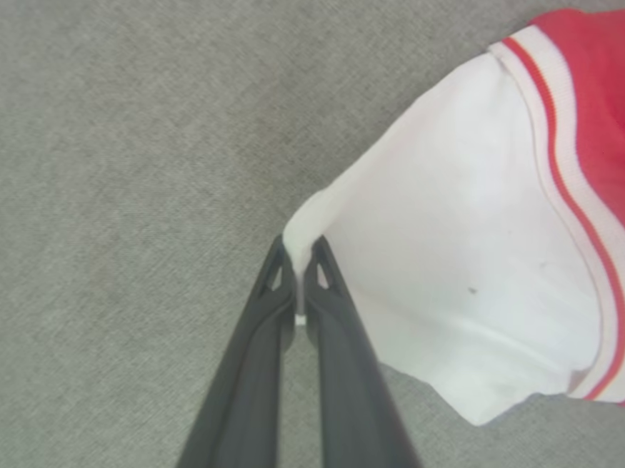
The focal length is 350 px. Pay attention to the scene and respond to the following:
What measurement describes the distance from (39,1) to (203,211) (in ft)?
0.407

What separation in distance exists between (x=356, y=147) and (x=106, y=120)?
0.356 feet

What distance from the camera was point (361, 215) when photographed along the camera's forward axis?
0.444 feet

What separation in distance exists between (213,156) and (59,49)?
0.087m

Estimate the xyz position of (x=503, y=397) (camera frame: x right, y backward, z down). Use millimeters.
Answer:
(78, -143, 67)

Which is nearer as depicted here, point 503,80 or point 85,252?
point 503,80

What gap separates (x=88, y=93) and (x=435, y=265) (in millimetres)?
164

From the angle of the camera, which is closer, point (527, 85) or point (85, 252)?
point (527, 85)

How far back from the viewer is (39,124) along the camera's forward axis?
152mm

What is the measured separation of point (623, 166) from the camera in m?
0.128

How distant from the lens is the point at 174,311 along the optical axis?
0.505ft

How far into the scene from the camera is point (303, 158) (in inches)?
5.56

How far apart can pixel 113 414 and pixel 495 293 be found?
0.581 feet

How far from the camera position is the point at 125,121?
14.7cm

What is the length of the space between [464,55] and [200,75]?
107 millimetres

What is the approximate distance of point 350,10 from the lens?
0.438ft

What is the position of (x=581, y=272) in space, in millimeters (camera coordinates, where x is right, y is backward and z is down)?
(106, -134, 15)

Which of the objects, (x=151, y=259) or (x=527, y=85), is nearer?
(x=527, y=85)

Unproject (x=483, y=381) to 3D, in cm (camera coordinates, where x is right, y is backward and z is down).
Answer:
(6.9, -14.1, 6.0)

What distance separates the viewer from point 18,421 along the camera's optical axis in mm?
170

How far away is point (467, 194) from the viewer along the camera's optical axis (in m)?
0.133
